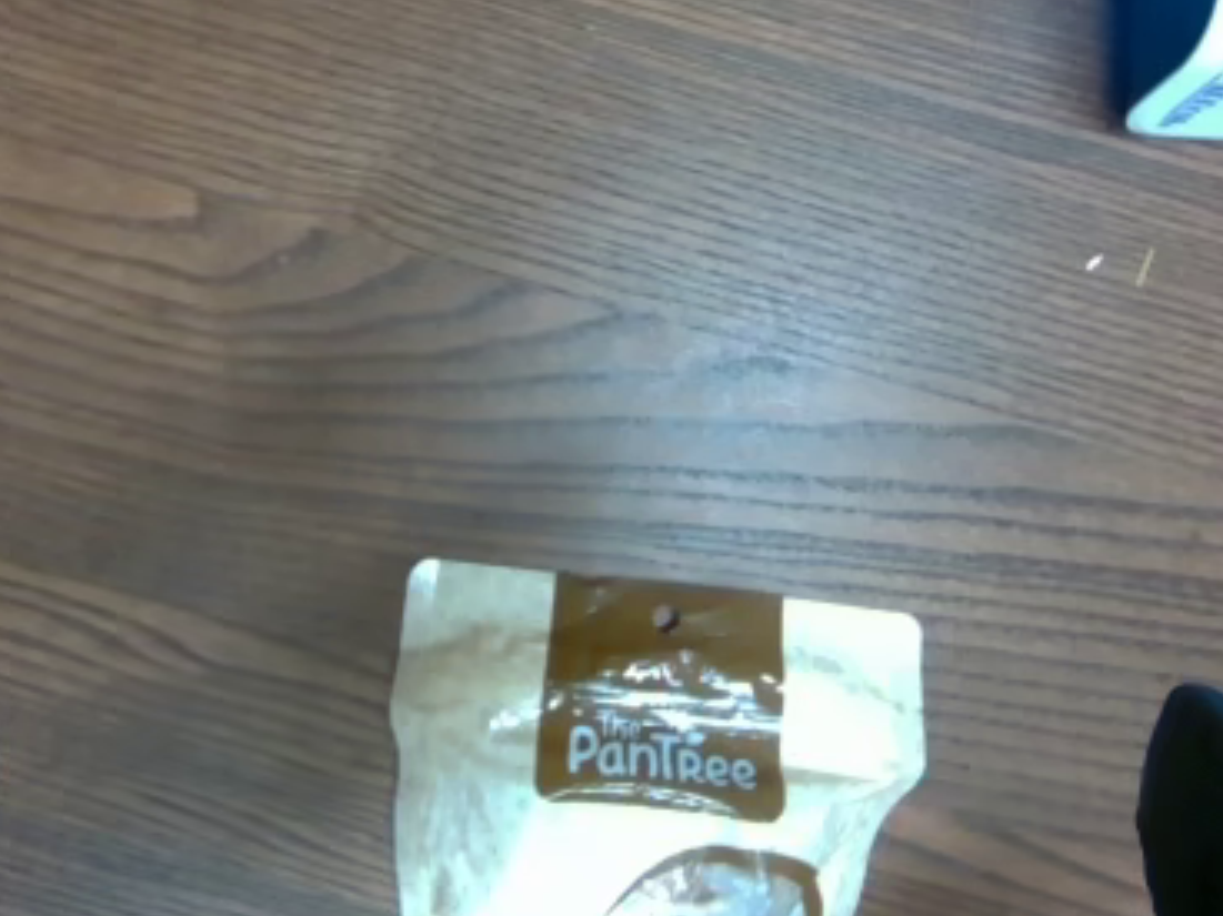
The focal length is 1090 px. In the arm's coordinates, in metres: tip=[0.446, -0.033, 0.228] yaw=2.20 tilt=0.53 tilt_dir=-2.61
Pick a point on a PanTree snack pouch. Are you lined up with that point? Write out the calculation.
PanTree snack pouch: pixel (658, 731)
Spot straight below the gripper: (499, 536)
Error right in the picture ≈ 0.046 m
Error up in the picture ≈ -0.054 m
Picture right, in the arm's axes = (cos(yaw), sin(yaw)) = (cos(2.20), sin(2.20)) = (-0.589, 0.808)
Picture up, in the arm's axes = (-sin(yaw), cos(yaw)) = (-0.808, -0.589)
Move = error right × picture right + error up × picture up = 0.046 × (-0.589, 0.808) + (-0.054) × (-0.808, -0.589) = (0.017, 0.069) m
Goal = tip + move = (0.446, -0.033) + (0.017, 0.069) = (0.463, 0.036) m
Distance to move = √(0.017² + 0.069²) = 0.071 m
Lined up (within 0.02 m)? 0.071 ≥ 0.02, so no
